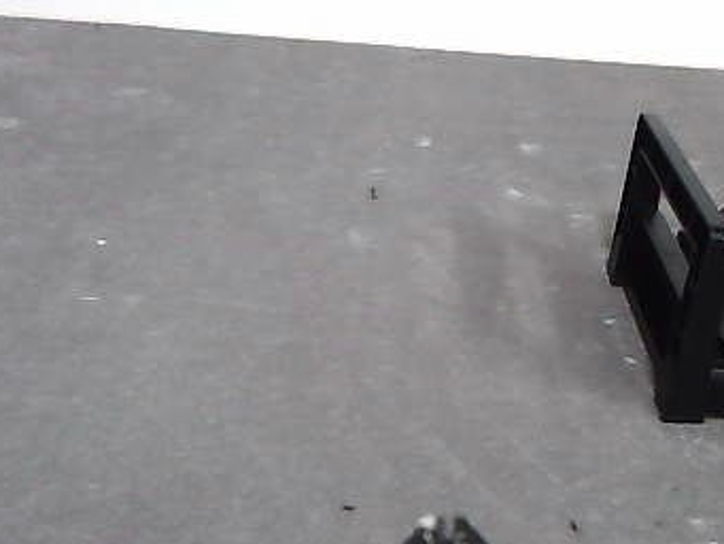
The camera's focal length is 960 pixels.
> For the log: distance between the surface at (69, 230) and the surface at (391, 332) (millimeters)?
Taking depth into account, the surface at (69, 230) and the surface at (391, 332) are 165mm apart.
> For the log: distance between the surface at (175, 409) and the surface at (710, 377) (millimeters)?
Taking depth into account, the surface at (175, 409) and the surface at (710, 377) are 196mm apart.
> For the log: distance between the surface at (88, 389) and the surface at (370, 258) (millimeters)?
Taking depth into account, the surface at (88, 389) and the surface at (370, 258) are 151mm apart.
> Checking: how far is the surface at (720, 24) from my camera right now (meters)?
Relative to the camera, the surface at (720, 24) sits at a depth of 0.751m.
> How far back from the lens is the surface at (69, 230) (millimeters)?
The surface at (69, 230) appears at a camera distance of 462mm.
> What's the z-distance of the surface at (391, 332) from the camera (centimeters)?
The surface at (391, 332) sits 39.8cm from the camera.
